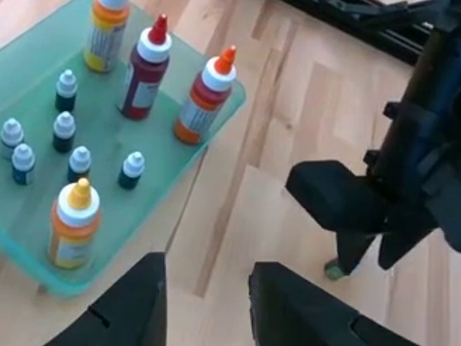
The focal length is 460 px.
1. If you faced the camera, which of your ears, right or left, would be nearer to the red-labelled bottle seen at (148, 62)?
Right.
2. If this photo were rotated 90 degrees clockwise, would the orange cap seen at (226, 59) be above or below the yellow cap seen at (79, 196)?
Below.
